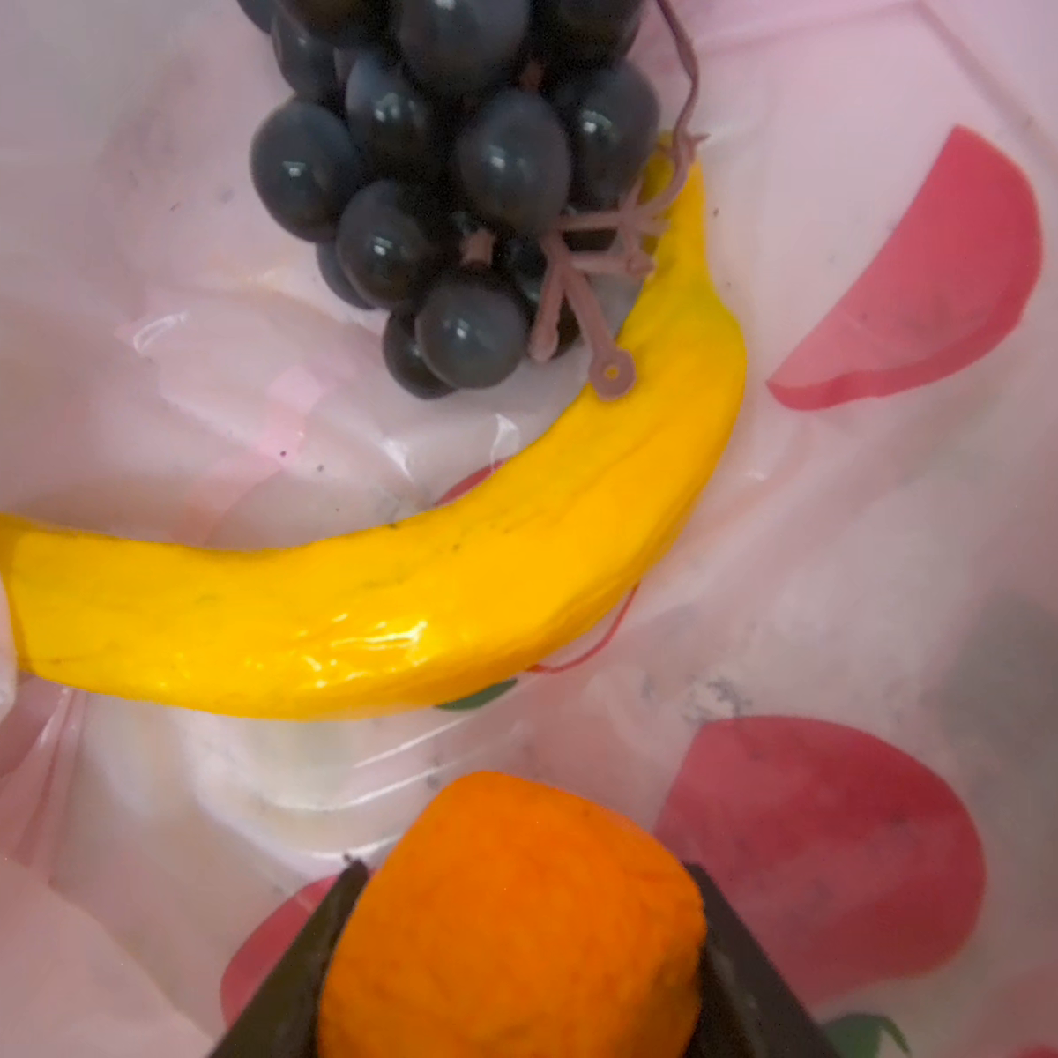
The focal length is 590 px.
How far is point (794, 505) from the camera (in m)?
0.112
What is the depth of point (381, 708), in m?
0.096
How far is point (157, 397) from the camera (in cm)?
13.4
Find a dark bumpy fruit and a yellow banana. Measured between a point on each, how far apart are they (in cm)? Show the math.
Dark bumpy fruit: at (304, 163), depth ≈ 9.5 cm
Yellow banana: at (387, 619), depth ≈ 9.0 cm
Gap across the image ≈ 6.9 cm
Depth gap = 9.5 - 9.0 = 0.5 cm
Total distance = √(gap across the image² + depth gap²) = √(6.9² + 0.5²) = 6.9 cm
